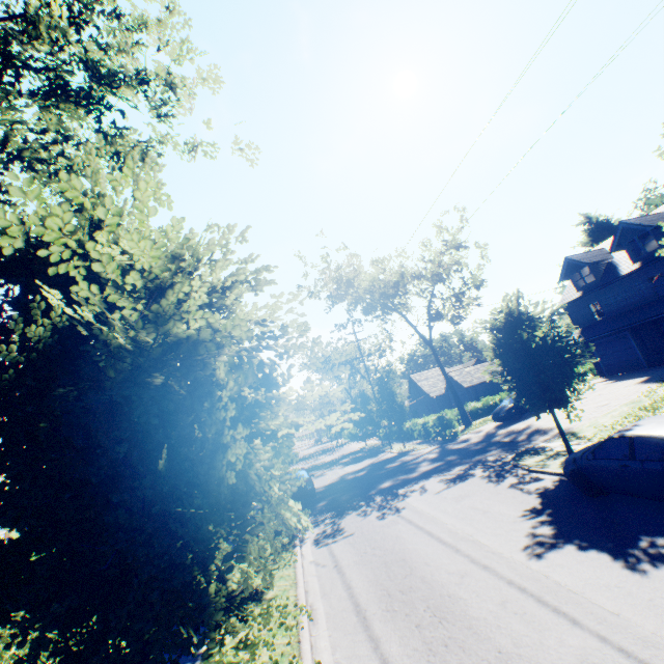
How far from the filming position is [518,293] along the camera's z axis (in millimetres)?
12547

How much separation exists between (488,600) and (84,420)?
7.04 metres

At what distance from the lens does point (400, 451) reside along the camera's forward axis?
27.0m

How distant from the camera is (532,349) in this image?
11.5 metres

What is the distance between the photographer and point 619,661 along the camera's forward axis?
4.03 m

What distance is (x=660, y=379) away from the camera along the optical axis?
18.7 meters

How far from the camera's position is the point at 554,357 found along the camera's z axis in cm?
1145

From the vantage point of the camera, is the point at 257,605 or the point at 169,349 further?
the point at 257,605

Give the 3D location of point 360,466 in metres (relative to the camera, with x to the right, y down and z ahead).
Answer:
(2.27, 10.69, 26.42)

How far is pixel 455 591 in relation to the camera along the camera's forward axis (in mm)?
6387

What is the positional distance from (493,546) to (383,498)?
7.57 metres

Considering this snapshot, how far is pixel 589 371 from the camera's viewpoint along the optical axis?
39312 mm

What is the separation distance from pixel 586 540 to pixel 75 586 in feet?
28.4

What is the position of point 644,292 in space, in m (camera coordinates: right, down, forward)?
(22.45, -2.87, 23.83)

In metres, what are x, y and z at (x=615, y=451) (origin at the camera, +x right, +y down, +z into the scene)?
(6.66, 2.81, 7.79)

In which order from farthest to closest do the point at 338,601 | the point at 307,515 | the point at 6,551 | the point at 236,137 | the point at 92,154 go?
the point at 236,137 → the point at 338,601 → the point at 307,515 → the point at 92,154 → the point at 6,551

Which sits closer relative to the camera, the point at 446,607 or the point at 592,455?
the point at 446,607

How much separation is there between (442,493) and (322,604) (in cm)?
704

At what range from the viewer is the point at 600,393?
21.0 meters

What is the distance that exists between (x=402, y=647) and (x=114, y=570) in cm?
491

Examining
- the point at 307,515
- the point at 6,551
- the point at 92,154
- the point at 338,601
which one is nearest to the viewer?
the point at 6,551

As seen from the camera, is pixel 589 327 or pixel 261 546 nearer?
pixel 261 546

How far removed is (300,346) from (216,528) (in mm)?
1851
